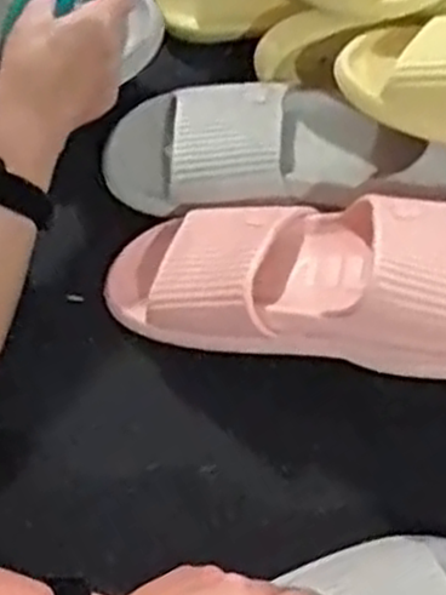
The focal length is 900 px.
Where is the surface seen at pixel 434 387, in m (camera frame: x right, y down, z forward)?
(0.146, 0.062, 0.617)

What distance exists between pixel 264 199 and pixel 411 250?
144 millimetres

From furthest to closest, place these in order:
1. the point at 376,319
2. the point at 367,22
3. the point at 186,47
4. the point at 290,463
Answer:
the point at 186,47
the point at 367,22
the point at 290,463
the point at 376,319

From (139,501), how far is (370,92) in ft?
1.023

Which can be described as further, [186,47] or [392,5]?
[186,47]

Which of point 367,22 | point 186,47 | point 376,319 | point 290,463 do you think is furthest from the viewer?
point 186,47

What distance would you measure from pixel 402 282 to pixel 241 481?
17.7 centimetres

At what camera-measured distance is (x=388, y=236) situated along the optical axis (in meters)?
0.534

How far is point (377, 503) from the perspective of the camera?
23.44 inches

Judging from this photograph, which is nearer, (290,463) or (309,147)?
(290,463)

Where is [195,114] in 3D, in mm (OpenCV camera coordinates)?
(-20, -134, 676)

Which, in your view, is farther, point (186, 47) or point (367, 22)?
point (186, 47)

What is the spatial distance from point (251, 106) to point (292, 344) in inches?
7.31

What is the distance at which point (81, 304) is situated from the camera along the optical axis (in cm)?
64.0

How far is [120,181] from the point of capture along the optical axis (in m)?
0.671

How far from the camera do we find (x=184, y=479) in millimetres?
590

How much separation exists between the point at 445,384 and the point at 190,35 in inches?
14.06

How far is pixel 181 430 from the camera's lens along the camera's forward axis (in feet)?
1.962

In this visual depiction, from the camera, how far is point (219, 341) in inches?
23.90

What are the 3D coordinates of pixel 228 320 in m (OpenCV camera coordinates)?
(0.004, 0.016, 0.590)

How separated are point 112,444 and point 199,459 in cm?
5.9

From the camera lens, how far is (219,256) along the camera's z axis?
0.596 m

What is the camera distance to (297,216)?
24.02 inches
